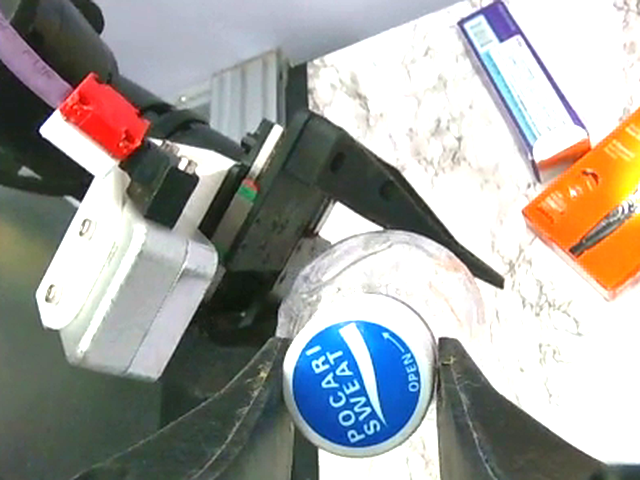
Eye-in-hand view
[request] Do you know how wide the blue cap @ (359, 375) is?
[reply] 2.9 cm.
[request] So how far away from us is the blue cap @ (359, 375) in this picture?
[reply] 12.1 cm.
